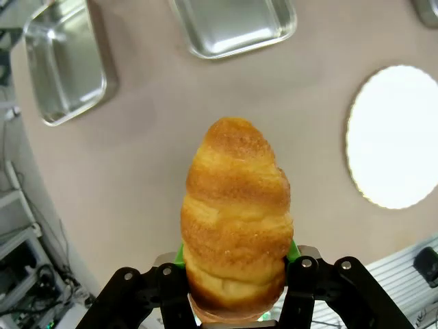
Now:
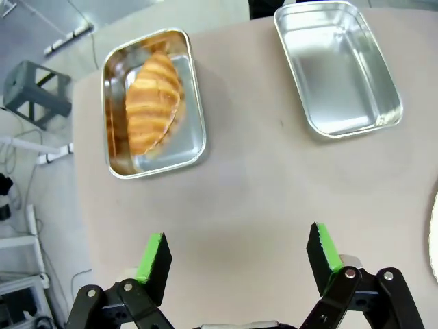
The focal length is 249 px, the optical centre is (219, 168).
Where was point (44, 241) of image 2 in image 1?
[28, 192]
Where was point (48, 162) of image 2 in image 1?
[15, 115]
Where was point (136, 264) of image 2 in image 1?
[82, 193]
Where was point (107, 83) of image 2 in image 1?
[30, 48]
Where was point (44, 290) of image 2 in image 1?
[38, 239]
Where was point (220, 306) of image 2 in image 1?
[152, 217]
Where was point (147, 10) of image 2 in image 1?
out of view
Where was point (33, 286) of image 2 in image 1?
[28, 239]
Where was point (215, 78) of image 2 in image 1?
[117, 17]
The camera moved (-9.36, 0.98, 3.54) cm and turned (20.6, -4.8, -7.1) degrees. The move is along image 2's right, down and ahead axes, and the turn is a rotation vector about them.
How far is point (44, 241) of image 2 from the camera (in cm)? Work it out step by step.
Match in image 1: (28, 192)
Lens distortion: too large to triangulate
Depth by eye ~ 133.8 cm
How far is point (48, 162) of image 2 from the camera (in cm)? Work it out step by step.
Match in image 1: (15, 115)
Lens distortion: too large to triangulate
Depth by eye ~ 138.5 cm
